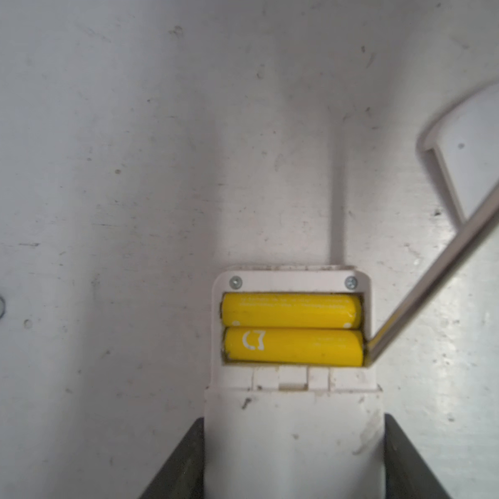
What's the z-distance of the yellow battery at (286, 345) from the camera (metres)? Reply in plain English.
Measured from the camera, the yellow battery at (286, 345) is 0.085 m away.
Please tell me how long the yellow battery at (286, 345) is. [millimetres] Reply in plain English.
The estimated length of the yellow battery at (286, 345) is 42 mm.
